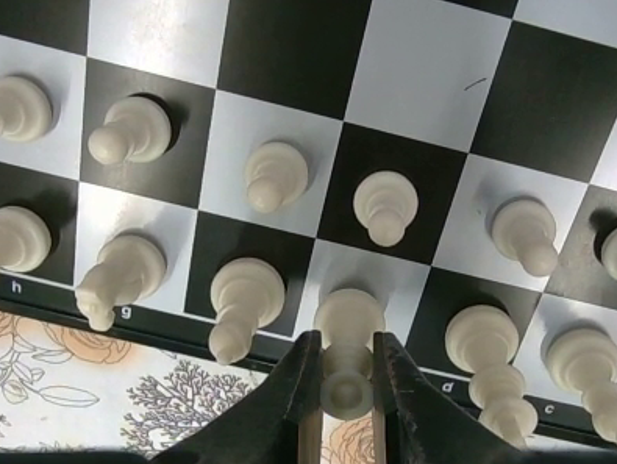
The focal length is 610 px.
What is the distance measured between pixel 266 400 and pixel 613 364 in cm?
10.6

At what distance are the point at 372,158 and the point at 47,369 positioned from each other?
5.27 inches

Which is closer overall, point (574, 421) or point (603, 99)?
point (603, 99)

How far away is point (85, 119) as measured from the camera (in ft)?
0.517

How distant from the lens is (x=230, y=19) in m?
0.145

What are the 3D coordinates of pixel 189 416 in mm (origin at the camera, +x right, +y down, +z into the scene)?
(-41, 63, 210)

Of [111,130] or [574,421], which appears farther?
[574,421]

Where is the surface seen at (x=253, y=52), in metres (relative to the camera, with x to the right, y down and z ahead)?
(-0.013, -0.042, 0.147)

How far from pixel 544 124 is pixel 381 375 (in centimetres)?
7.5

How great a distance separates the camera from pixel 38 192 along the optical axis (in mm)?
166

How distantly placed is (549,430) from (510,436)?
59 mm

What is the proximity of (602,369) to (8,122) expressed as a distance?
159mm

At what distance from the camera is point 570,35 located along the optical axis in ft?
0.450

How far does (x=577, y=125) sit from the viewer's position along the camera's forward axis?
144 millimetres

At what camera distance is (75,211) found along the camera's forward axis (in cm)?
16.7

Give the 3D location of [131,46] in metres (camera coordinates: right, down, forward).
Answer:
(-0.041, -0.043, 0.150)

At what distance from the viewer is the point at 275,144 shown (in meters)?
0.151

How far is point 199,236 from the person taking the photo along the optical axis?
166 millimetres

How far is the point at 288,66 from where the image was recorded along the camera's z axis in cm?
14.7

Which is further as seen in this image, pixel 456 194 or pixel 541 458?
pixel 456 194

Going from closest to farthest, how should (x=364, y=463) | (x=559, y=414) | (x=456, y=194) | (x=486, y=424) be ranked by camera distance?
(x=486, y=424)
(x=456, y=194)
(x=559, y=414)
(x=364, y=463)

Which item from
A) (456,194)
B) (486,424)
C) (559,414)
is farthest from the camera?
(559,414)
